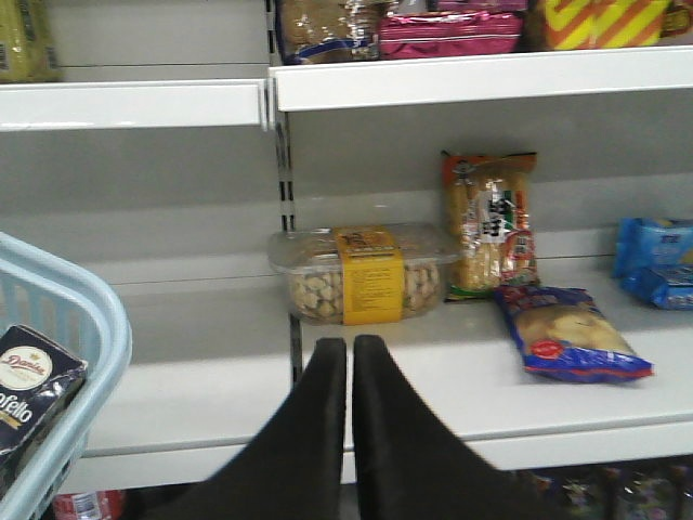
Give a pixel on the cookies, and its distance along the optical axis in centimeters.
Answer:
(31, 392), 24.9 centimeters

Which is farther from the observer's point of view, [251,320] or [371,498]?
[251,320]

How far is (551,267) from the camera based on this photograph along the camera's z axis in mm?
810

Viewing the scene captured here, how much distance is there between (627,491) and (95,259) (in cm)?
74.2

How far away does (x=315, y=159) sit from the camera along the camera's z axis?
29.39 inches

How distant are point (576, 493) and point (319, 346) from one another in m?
0.632

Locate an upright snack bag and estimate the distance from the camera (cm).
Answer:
(494, 223), 72.1 cm

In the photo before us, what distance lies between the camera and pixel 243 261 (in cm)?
77.9

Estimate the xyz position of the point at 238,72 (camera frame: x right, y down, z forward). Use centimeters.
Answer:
(-14.3, -22.4, 70.2)

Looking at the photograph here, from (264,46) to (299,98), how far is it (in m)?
0.376

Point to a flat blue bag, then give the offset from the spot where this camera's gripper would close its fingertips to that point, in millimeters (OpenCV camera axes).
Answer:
(570, 336), offset (230, 67, 437)

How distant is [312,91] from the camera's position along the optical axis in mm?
371

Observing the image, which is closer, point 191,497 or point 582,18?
point 191,497

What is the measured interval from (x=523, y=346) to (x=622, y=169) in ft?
1.241

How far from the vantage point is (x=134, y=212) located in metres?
0.745

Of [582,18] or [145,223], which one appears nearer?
[582,18]

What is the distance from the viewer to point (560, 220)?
2.638 ft

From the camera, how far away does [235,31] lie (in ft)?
2.277

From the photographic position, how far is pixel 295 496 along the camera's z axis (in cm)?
6.1

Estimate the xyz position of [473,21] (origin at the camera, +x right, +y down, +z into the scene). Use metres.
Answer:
(0.108, -0.191, 0.462)
